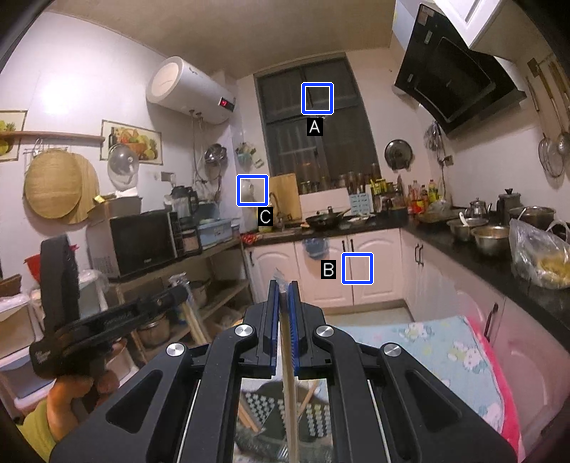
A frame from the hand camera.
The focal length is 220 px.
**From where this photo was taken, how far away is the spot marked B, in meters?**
About 1.6m.

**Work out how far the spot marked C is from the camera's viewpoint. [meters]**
Estimated at 2.1m.

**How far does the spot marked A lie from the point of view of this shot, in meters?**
About 2.1m from the camera.

